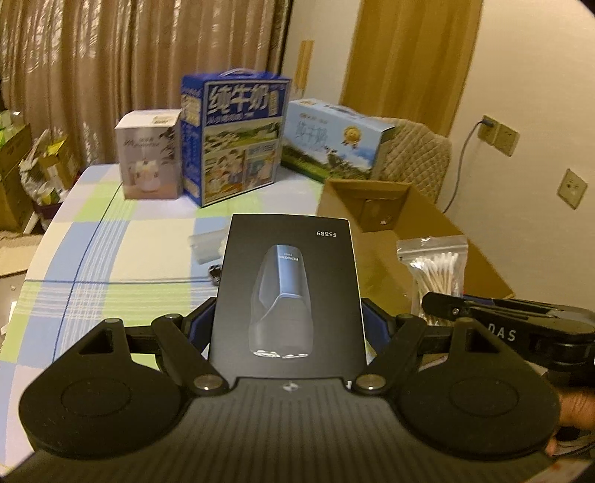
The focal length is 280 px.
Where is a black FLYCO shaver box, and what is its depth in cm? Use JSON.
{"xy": [288, 312], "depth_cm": 12.8}
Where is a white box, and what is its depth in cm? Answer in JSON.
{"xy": [147, 136], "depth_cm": 48.2}
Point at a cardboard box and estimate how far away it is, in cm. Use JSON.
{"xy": [327, 139], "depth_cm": 68.0}
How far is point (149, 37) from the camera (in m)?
1.038
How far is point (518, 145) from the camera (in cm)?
62.5
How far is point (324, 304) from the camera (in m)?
0.134
